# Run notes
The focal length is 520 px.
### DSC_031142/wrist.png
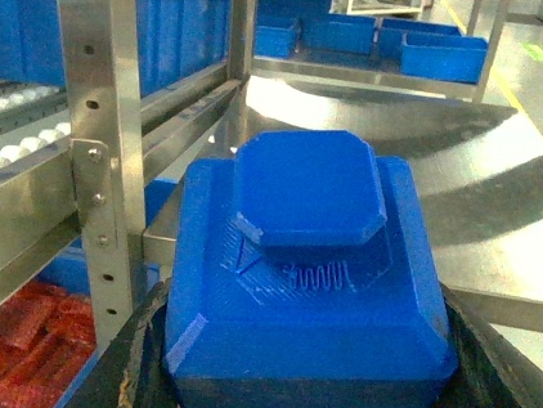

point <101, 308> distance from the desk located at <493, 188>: 534 mm
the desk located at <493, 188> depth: 726 mm
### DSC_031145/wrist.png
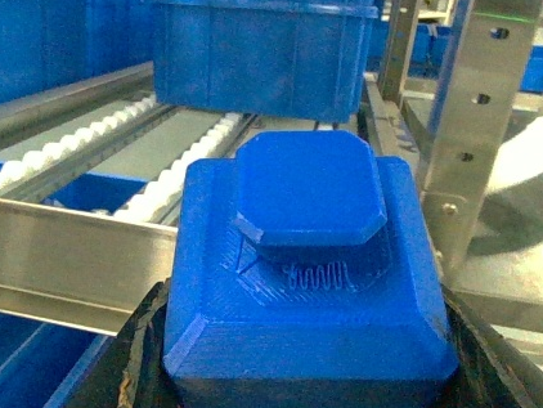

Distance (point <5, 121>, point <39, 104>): 71 mm
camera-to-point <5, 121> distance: 588 mm
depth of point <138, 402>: 66 mm
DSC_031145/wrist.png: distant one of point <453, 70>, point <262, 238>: point <453, 70>
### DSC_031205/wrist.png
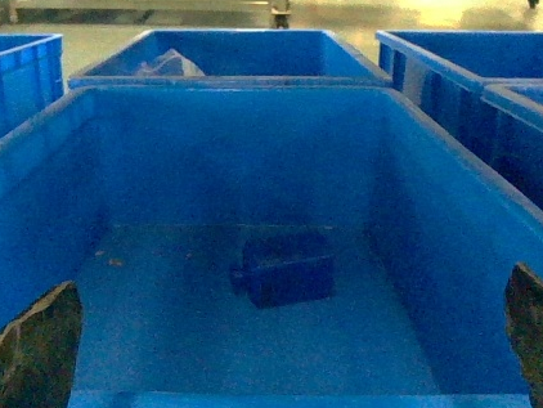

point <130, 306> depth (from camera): 440 mm
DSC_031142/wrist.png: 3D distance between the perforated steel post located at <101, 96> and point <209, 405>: 408 mm
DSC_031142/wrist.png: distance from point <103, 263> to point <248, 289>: 497 mm
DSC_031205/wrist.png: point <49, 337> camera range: 83 mm
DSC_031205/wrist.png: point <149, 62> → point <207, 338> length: 519 mm
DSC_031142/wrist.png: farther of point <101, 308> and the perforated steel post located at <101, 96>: point <101, 308>
